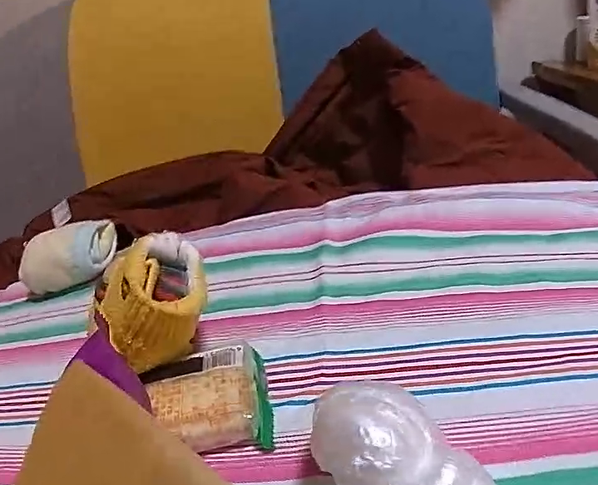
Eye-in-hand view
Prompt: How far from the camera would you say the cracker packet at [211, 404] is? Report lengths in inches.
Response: 7.3 inches

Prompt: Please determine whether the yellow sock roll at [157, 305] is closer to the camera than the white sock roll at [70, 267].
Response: yes

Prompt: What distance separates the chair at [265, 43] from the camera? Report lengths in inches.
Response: 33.2 inches

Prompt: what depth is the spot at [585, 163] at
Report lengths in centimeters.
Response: 55.1 centimeters

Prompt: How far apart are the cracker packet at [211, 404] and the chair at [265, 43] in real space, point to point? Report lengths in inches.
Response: 30.5 inches

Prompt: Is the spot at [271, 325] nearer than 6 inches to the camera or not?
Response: no

